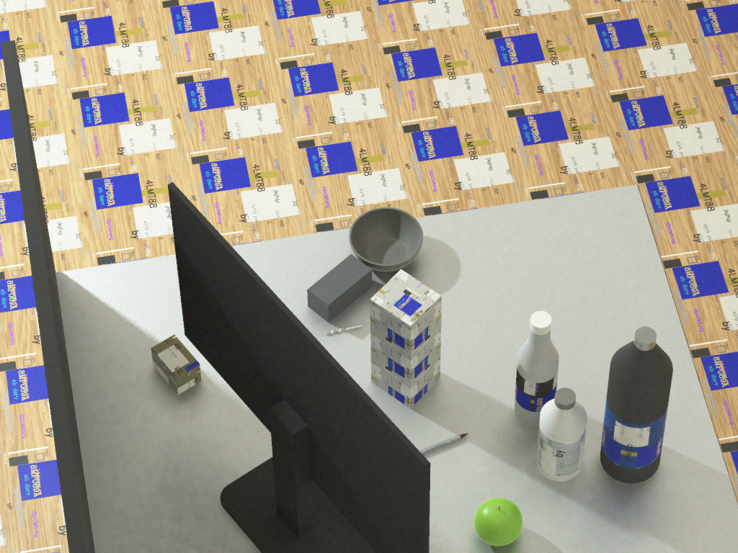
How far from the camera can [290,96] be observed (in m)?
5.29

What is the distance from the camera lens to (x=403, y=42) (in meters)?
5.37

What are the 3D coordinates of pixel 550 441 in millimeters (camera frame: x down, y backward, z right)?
(237, -3778, 260)

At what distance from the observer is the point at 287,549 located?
12.390 ft

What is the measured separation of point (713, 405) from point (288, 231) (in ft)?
2.90

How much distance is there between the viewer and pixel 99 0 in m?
5.45

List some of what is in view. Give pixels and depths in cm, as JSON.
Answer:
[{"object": "bottle", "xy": [636, 409], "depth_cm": 369.5}, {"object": "box", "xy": [406, 338], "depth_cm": 379.5}]

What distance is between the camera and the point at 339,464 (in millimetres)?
3554

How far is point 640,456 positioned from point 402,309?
1.319 feet

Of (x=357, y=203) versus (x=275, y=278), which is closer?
(x=275, y=278)

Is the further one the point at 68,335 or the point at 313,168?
the point at 313,168

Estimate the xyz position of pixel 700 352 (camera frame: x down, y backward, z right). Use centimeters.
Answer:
(14.1, -490.1, 61.6)

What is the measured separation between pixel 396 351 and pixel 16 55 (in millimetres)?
697

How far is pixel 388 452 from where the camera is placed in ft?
11.06

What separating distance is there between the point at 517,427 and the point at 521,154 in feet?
4.48

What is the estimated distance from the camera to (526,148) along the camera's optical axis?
5199 mm

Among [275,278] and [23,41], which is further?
[23,41]

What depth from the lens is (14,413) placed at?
483.4 centimetres
